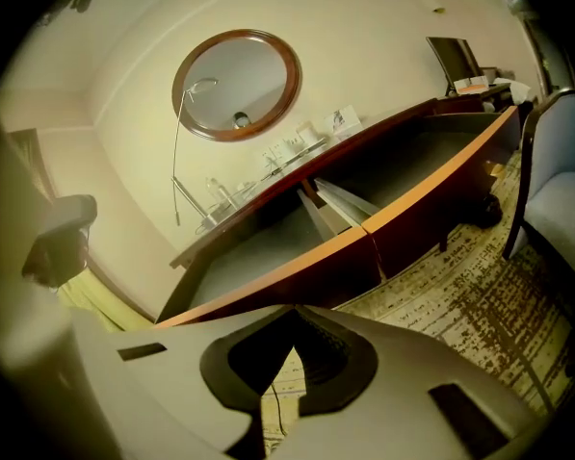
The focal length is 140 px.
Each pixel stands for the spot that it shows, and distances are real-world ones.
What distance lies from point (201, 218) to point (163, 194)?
36.3 centimetres

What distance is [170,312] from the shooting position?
281mm

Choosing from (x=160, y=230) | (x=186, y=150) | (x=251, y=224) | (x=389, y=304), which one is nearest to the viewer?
(x=251, y=224)

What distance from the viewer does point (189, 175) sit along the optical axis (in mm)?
853

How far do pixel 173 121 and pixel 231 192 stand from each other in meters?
0.646

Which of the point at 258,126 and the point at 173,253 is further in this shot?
the point at 173,253

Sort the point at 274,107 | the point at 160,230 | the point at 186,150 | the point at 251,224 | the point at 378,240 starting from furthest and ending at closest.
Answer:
1. the point at 160,230
2. the point at 186,150
3. the point at 274,107
4. the point at 251,224
5. the point at 378,240

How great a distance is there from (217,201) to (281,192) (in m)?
0.744

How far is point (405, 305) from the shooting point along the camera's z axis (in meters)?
0.535

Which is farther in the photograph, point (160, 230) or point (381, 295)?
point (160, 230)

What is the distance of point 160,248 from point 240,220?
1028mm

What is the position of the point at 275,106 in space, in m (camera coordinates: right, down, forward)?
(-0.071, -0.718, 0.695)

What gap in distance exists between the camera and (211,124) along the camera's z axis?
2.374 ft

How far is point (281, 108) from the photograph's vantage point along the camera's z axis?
699 millimetres

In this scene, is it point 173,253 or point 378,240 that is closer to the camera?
point 378,240

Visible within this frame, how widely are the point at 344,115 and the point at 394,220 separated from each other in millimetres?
856

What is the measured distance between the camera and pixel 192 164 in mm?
822

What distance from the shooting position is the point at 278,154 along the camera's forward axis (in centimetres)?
83.2

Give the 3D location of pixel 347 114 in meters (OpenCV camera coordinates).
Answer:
(0.321, -0.635, 0.635)

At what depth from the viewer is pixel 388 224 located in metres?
0.104

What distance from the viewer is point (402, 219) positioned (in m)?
0.103

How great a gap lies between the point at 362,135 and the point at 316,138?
46.5cm

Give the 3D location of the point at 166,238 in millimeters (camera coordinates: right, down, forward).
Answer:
(-1032, 66, 1033)
